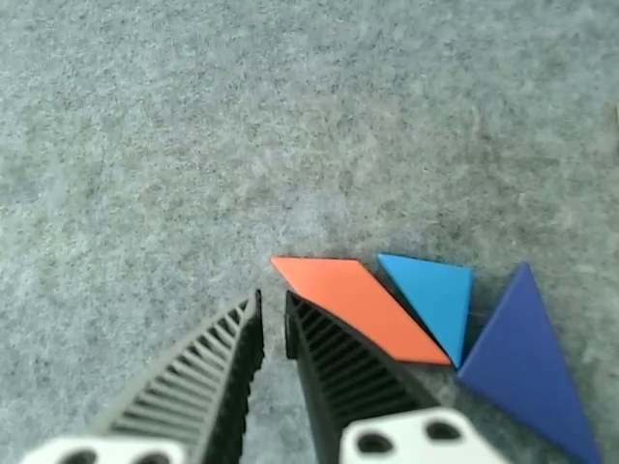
Prompt: Which of the spot at pixel x=115, y=212 or the spot at pixel x=122, y=447 is the shorter distance from the camera?
Response: the spot at pixel x=122, y=447

Prompt: Figure out whether the spot at pixel x=418, y=102 or the spot at pixel x=604, y=442 is nearer the camera.
Response: the spot at pixel x=604, y=442

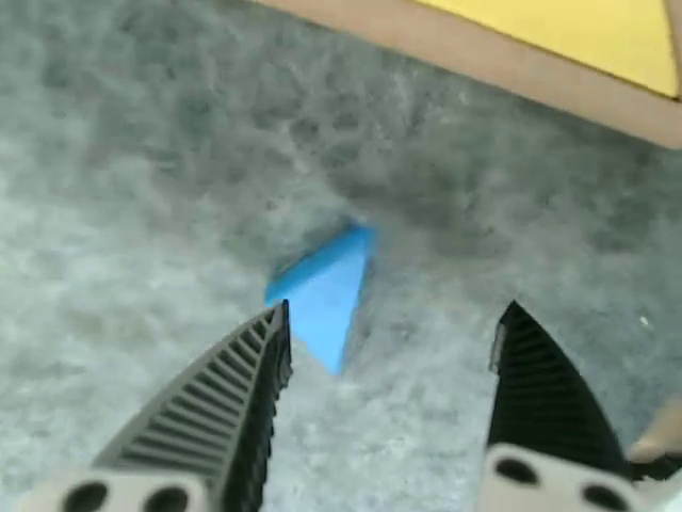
Prompt: Which of the spot at pixel x=4, y=328 or the spot at pixel x=541, y=68 is the shorter distance from the camera?
Response: the spot at pixel x=541, y=68

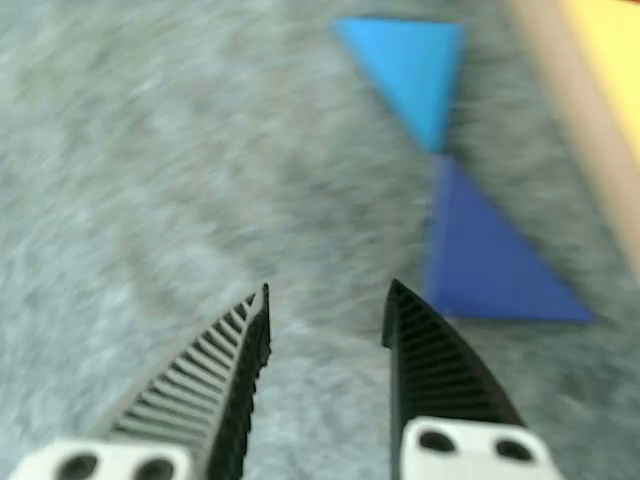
Prompt: Which of the spot at pixel x=428, y=56 or the spot at pixel x=40, y=349 is the shorter distance from the camera?
Response: the spot at pixel x=428, y=56

